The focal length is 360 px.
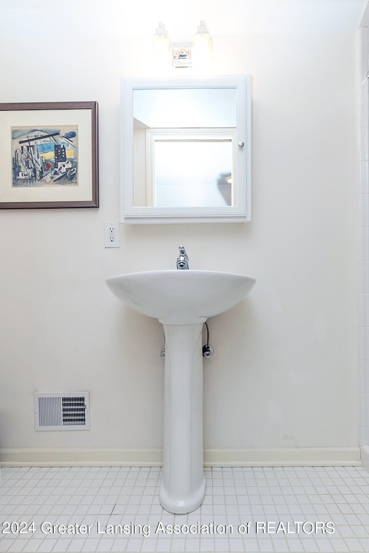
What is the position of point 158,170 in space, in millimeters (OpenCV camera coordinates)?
(-108, -444, 1528)

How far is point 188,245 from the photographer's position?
5.12ft

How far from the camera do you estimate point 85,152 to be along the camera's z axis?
156 centimetres

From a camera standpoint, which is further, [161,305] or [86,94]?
[86,94]

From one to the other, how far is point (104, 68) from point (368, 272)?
141cm

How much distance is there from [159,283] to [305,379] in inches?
33.7

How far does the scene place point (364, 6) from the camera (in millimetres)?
1469

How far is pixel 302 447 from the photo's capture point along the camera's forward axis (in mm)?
1552

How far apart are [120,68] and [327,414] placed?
5.66 ft

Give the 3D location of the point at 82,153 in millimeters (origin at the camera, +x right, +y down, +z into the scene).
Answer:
(-438, -527, 1559)

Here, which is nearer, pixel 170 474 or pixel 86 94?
pixel 170 474

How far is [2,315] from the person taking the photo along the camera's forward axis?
159cm

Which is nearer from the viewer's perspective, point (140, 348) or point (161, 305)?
point (161, 305)

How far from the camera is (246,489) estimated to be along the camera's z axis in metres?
1.36

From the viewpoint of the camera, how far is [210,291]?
1149 millimetres

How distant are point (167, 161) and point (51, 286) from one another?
0.73 meters

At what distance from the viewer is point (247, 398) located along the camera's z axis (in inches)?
61.4

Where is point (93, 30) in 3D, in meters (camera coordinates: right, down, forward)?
(-0.39, -1.05, 1.55)

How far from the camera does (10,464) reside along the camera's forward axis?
1560mm

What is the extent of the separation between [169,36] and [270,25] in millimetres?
427

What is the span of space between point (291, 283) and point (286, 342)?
256 mm
